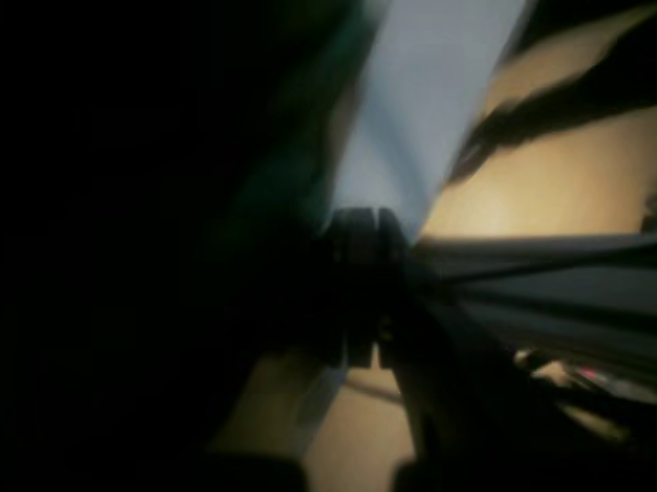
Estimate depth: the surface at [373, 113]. ~0.159 m.
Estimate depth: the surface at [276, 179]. ~0.143 m.
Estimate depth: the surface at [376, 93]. ~0.160 m.
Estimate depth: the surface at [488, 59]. ~0.190 m.
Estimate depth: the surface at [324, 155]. ~0.151 m.
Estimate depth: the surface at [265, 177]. ~0.142 m.
